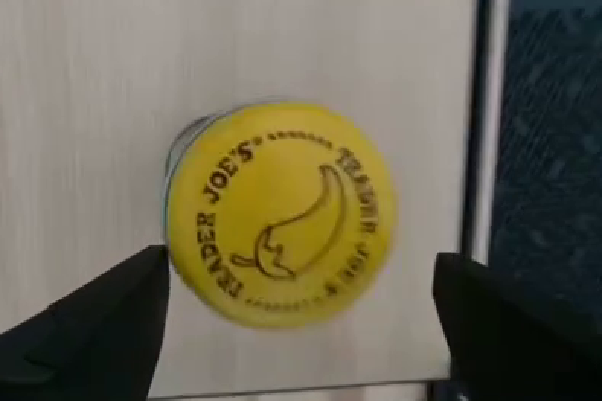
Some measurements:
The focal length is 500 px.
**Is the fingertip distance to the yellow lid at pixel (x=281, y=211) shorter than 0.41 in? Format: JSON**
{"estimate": false}

